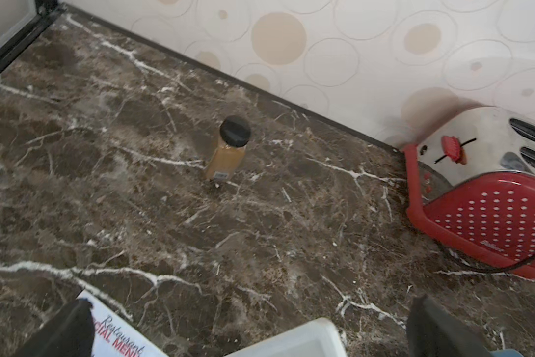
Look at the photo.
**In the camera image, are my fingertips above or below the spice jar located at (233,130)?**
below

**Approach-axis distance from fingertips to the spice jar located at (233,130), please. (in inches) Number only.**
13.2

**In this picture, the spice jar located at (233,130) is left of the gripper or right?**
left

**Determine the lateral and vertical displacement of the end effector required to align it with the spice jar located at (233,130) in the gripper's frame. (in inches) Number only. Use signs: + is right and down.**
[-0.7, 4.4]

